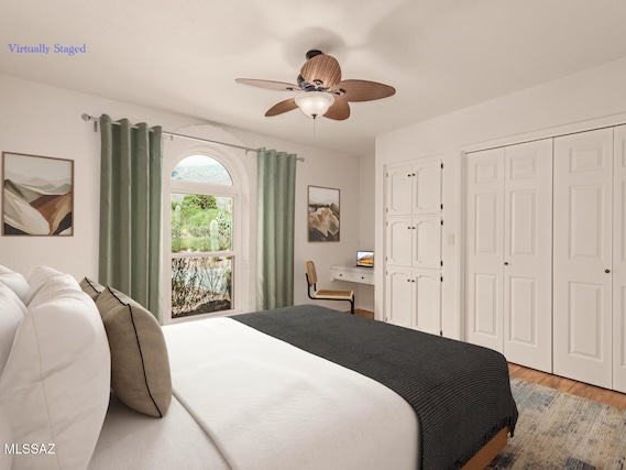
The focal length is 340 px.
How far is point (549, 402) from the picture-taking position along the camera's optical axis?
2457mm

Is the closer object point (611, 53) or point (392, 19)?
point (392, 19)

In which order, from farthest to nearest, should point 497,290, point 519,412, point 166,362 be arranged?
1. point 497,290
2. point 519,412
3. point 166,362

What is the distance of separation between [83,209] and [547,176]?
13.5ft

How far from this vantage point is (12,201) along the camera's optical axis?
2.84m

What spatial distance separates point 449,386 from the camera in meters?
1.42

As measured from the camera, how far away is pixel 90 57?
252cm

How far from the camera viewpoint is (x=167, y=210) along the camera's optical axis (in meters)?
3.64

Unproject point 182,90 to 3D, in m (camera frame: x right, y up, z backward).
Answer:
(-1.16, 1.28, -3.07)

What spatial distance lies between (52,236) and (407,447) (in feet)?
10.6

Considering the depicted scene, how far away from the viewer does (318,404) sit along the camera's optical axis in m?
1.18

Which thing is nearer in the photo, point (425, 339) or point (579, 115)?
point (425, 339)

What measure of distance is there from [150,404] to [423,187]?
347 cm

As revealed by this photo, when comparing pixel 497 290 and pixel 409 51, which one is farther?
pixel 497 290

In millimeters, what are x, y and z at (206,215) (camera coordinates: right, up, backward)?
(-1255, 233, -4057)

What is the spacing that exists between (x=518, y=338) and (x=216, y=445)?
10.2ft

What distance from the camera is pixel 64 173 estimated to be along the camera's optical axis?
3056 mm

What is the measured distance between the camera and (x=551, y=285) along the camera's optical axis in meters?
2.96

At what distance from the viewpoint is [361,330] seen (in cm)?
208

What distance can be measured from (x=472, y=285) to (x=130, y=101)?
3.83m

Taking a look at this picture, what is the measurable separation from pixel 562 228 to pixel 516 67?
136 centimetres

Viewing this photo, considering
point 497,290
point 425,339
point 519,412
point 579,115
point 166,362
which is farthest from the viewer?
point 497,290

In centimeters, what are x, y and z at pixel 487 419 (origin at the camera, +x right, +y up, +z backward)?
(78, -83, -154)
